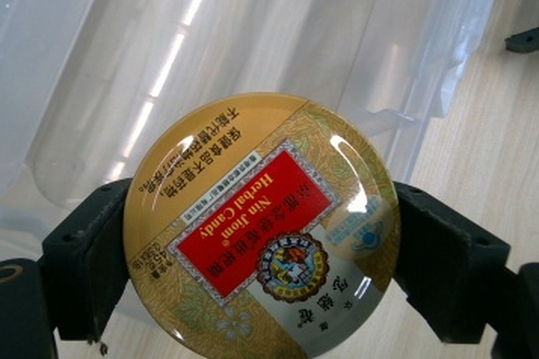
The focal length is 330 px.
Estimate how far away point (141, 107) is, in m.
0.219
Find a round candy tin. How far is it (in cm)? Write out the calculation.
Position in the image: (263, 216)
Endpoints: (126, 225), (399, 225)
Size in pixels = 399 - 126 = 273 px
Real size ≈ 6.6 cm
Depth = focal length · real size / size in pixels = 330 · 6.6 / 273 = 8.0 cm
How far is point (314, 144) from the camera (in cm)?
7.6
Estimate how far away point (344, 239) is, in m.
0.077
